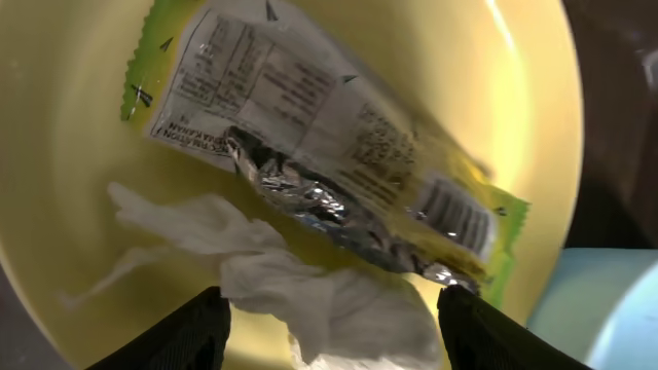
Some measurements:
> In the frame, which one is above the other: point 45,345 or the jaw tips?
the jaw tips
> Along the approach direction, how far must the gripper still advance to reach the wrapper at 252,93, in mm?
~14 mm
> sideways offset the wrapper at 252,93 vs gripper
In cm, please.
1.9 cm left
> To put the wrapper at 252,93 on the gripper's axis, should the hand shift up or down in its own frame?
up
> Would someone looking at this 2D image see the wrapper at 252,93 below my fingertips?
no
